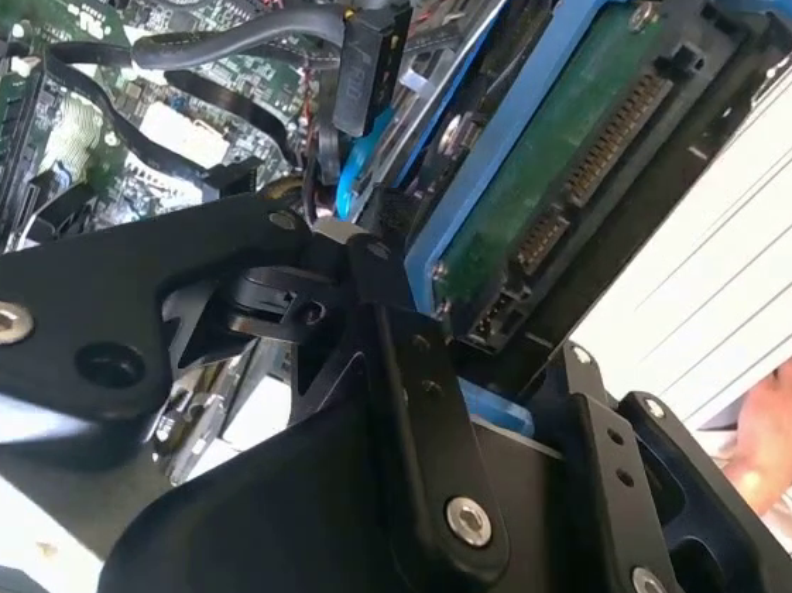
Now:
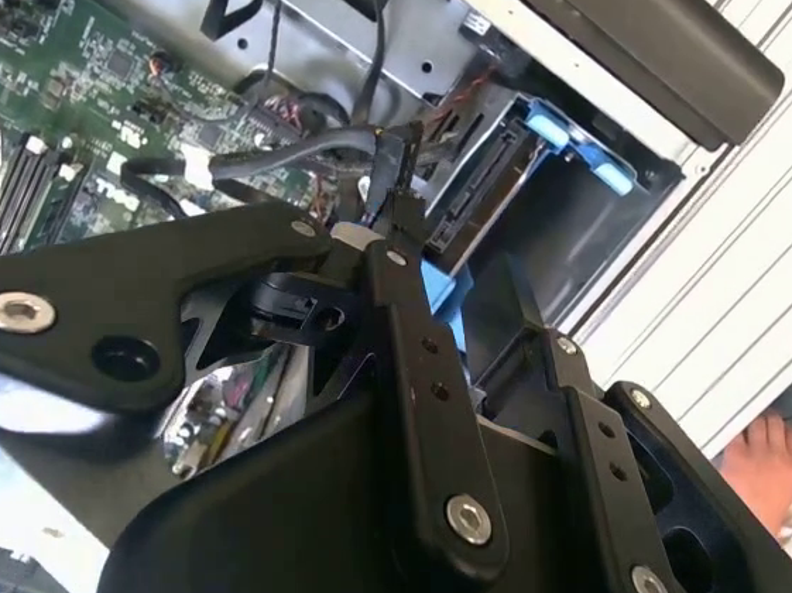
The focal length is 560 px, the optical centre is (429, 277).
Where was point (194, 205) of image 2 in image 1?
[169, 108]
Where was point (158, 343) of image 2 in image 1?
on the gripper
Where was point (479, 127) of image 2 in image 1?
[490, 3]
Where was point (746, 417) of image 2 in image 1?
[777, 358]
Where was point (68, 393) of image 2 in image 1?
on the gripper
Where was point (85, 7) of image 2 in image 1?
out of view
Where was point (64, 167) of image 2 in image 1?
[15, 60]
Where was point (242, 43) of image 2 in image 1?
out of view
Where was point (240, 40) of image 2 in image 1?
out of view
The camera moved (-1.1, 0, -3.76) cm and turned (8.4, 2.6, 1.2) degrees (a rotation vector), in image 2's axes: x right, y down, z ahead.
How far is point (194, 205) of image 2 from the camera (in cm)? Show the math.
Same point in image 1: (169, 108)
Lens distortion: small
Without the rotation = (169, 108) rotated by (-8.4, -2.6, -1.2) degrees = (144, 197)
Parallax in x = 144 − 194 = -50 px
Pixels from centre = 144 − 429 = -285 px
Depth = (focal length × move right − pixels from centre × move ahead) ÷ parallax = (560 × (-1.1) − (-285) × (-3.76)) ÷ (-50) = (-616 − 1071.6) ÷ (-50) = -1687.6 ÷ (-50) = 33.8 cm
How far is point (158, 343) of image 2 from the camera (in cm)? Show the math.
Same point in image 1: it moves with the camera, so can't triangulate
Depth ≈ 6.9 cm
